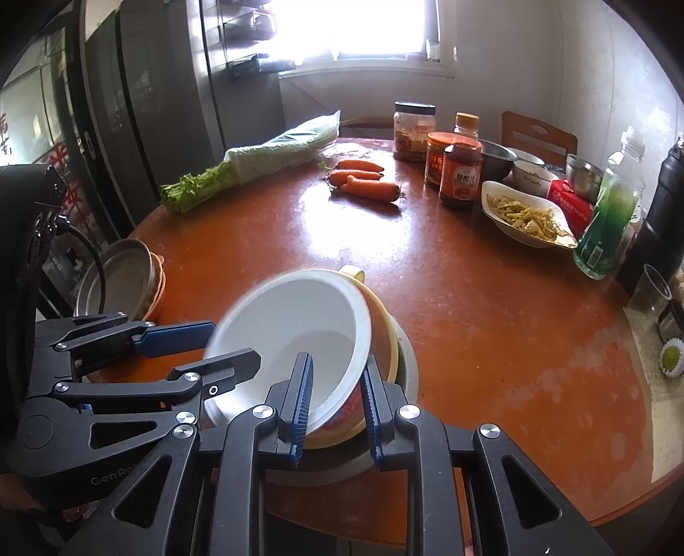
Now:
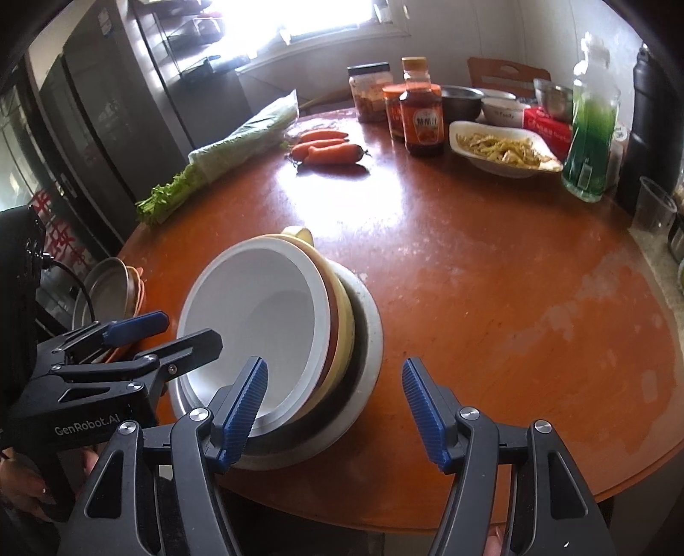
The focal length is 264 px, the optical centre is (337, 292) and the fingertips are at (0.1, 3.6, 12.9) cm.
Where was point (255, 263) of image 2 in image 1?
[309, 293]
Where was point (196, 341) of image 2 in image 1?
[236, 361]
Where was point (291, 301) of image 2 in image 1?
[332, 340]
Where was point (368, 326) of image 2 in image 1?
[406, 371]
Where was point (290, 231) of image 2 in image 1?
[349, 271]
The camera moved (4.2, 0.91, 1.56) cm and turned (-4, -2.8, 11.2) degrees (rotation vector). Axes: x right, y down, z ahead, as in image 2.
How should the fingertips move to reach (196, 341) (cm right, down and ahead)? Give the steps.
In image 1: (236, 361)
Lens distortion: too large to triangulate
Depth ≈ 12.9 cm
Right of the camera ≈ -7.8 cm
Down from the camera ≈ 2.7 cm
From the fingertips = (right, down, depth) - fingertips = (-7.8, 2.7, 12.9) - (0.1, 3.6, 12.9) = (-7.9, -0.9, 0.0) cm
Would closing now pinch that exact spot? no
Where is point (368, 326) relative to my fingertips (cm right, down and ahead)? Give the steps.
In image 1: (406, 371)
Lens distortion: too large to triangulate
Depth ≈ 13.4 cm
Right of the camera = (x - centre x) * depth / focal length = (368 - 337) * 13.4 / 264 = 1.6 cm
Down from the camera = (y - centre y) * depth / focal length = (326 - 292) * 13.4 / 264 = 1.7 cm
From the fingertips = (right, down, depth) - fingertips = (1.6, 1.7, 13.4) - (0.1, 3.6, 12.9) = (1.5, -1.9, 0.5) cm
Would closing now pinch that exact spot? maybe
